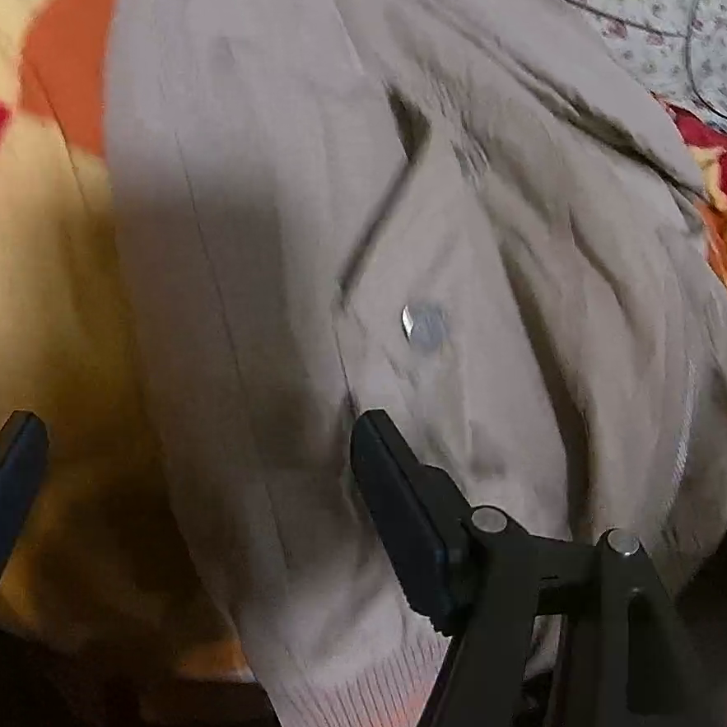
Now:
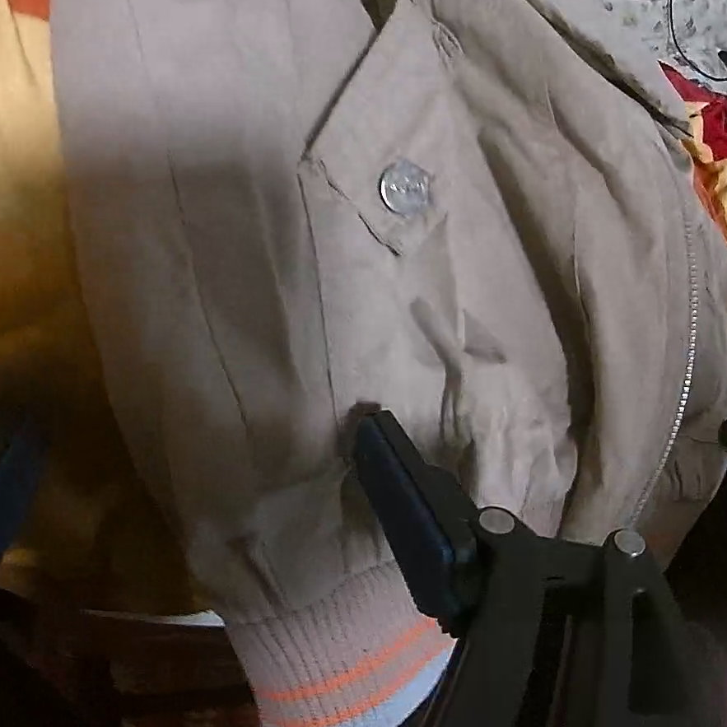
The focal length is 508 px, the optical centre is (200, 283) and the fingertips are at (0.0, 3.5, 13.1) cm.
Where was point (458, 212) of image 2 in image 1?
[472, 340]
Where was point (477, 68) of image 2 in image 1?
[501, 180]
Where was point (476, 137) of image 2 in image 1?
[497, 249]
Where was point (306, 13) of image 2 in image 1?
[343, 142]
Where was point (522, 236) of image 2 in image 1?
[533, 347]
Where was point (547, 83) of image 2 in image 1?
[566, 199]
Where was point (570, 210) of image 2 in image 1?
[578, 326]
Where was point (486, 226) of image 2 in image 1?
[501, 341]
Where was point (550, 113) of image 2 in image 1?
[567, 227]
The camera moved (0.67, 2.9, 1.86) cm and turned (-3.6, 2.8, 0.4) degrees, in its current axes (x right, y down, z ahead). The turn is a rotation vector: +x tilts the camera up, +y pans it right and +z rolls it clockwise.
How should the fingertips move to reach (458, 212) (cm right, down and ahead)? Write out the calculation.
Match in image 1: (472, 340)
Lens distortion: too large to triangulate
Depth ≈ 14.3 cm
Right of the camera ≈ 8.0 cm
Down from the camera ≈ -2.2 cm
From the fingertips = (right, down, depth) - fingertips = (8.0, -2.2, 14.3) - (0.0, 3.5, 13.1) = (8.0, -5.7, 1.2) cm
Is that point where the fingertips would close? no
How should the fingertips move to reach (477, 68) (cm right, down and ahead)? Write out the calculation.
Match in image 1: (501, 180)
Lens distortion: too large to triangulate
Depth ≈ 16.0 cm
Right of the camera ≈ 10.6 cm
Down from the camera ≈ -8.2 cm
From the fingertips = (right, down, depth) - fingertips = (10.6, -8.2, 16.0) - (0.0, 3.5, 13.1) = (10.6, -11.7, 2.9) cm
Is that point where the fingertips would close? no
